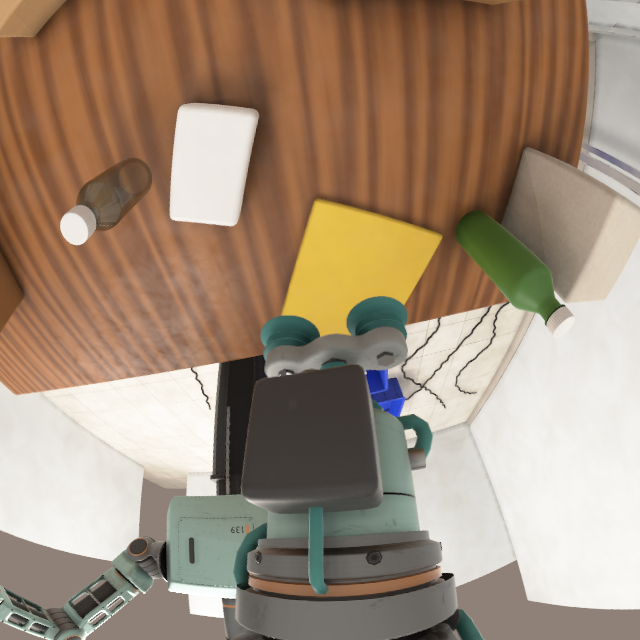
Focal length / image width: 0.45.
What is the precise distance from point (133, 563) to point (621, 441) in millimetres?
2373

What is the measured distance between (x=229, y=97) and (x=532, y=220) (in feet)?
1.37

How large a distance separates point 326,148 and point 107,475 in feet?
12.39

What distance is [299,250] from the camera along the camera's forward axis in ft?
1.25

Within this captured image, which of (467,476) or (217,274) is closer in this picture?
(217,274)

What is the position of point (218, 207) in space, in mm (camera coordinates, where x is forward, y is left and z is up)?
(279, 107, 119)

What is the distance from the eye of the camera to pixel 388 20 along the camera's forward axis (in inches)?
7.36

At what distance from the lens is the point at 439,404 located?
2.77 meters

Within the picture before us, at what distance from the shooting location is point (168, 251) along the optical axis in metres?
0.35

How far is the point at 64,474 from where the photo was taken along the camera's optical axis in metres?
1.76

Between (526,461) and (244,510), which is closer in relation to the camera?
(244,510)

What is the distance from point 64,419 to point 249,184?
128.26 inches

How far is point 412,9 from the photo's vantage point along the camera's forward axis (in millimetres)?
175

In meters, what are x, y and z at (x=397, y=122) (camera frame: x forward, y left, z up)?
(0.279, -0.091, 0.233)

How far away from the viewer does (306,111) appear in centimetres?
26.1

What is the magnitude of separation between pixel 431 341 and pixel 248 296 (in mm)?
1799

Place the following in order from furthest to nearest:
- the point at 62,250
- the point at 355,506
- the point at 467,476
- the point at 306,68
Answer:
the point at 467,476 → the point at 62,250 → the point at 306,68 → the point at 355,506

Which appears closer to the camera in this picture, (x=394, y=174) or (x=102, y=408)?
(x=394, y=174)

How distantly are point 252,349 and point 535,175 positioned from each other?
0.54 meters

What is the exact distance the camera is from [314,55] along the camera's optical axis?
215mm

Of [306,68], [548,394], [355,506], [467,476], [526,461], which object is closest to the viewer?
[355,506]

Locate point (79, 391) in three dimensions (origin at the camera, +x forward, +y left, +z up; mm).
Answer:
(1838, 2066, -614)

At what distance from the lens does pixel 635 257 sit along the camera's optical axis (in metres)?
0.83
